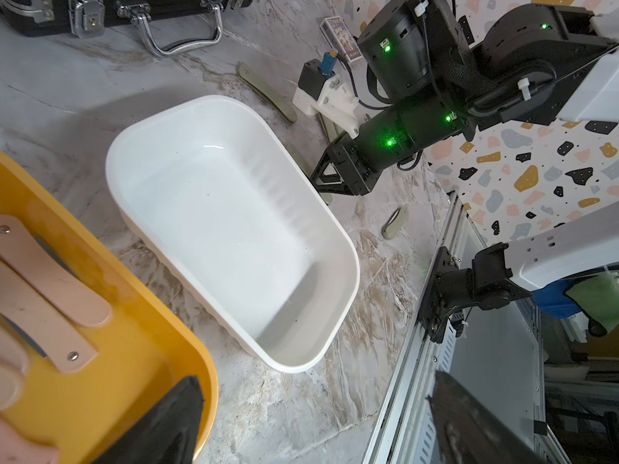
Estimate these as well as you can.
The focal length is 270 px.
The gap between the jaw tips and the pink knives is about 21.9 centimetres.
